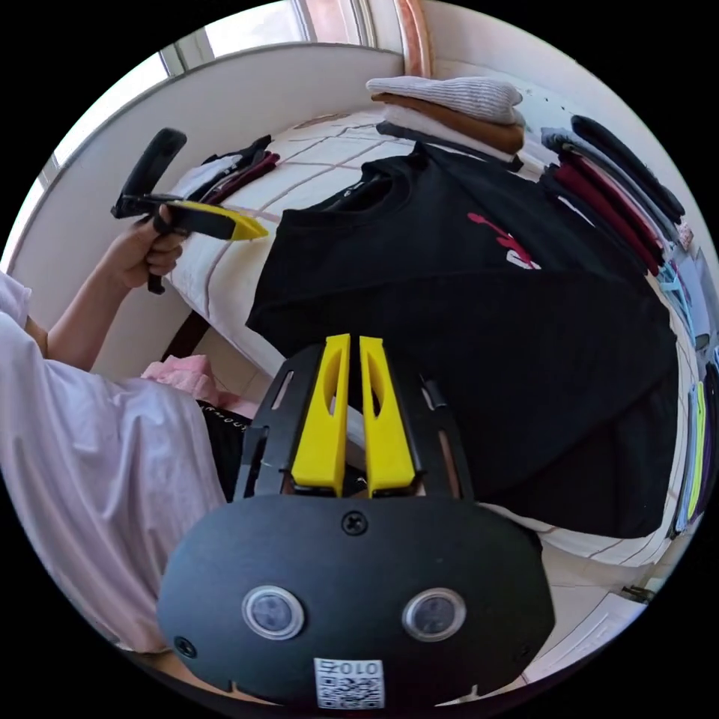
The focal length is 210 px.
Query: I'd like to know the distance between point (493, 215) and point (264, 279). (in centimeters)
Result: 30 cm.
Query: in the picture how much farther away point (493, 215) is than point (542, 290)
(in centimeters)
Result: 5 cm.
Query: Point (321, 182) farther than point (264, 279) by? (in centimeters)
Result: 6 cm.
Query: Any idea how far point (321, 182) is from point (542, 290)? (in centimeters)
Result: 36 cm.
